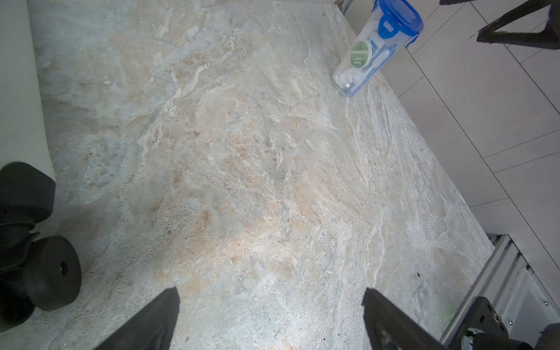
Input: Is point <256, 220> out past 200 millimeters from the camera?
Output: Yes.
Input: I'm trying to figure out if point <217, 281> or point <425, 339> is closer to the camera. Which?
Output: Point <425, 339>.
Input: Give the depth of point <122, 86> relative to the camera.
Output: 270 millimeters.
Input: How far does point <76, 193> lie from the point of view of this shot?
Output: 214 millimeters.
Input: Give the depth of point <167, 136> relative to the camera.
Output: 269 millimeters.
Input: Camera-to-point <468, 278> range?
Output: 383 millimeters.
